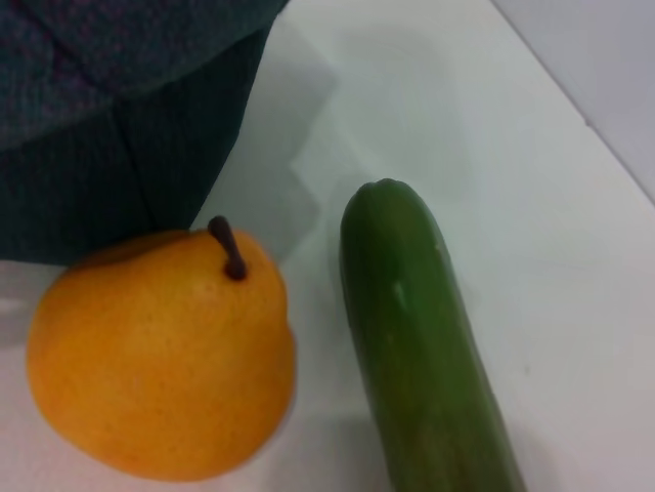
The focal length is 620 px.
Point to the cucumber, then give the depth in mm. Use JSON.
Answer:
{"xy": [420, 339], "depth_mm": 191}

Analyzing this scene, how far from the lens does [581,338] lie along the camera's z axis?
0.27 metres

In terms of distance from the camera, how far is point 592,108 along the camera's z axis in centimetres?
32.6

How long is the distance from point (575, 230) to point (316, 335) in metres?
0.15

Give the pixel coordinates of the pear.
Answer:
(165, 363)

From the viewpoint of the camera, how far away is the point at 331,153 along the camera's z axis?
0.28 meters

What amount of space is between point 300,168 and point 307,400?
0.10 meters

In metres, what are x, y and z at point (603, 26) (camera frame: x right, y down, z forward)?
(0.129, -0.107, 0.302)

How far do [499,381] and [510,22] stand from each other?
8.72 inches

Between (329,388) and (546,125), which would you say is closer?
(329,388)

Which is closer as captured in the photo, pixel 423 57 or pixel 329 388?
pixel 329 388

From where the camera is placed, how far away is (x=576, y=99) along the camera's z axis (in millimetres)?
332

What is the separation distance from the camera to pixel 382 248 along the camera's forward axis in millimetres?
208

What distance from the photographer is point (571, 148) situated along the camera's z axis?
0.33 metres

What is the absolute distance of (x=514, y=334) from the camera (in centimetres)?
26.1

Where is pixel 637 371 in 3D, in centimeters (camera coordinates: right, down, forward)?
(13.2, 5.3, 27.2)

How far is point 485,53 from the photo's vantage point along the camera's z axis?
1.157 ft

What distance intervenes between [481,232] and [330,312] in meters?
0.09
